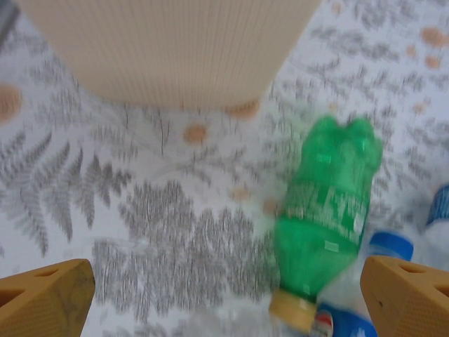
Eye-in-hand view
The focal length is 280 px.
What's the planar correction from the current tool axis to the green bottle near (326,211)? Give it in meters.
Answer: 0.067 m right and 0.032 m down.
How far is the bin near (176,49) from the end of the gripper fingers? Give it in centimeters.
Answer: 14.0 cm.
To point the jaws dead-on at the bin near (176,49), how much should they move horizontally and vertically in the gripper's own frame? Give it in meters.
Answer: 0.032 m left and 0.065 m up.
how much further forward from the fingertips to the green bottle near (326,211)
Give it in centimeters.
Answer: 8.4 cm.
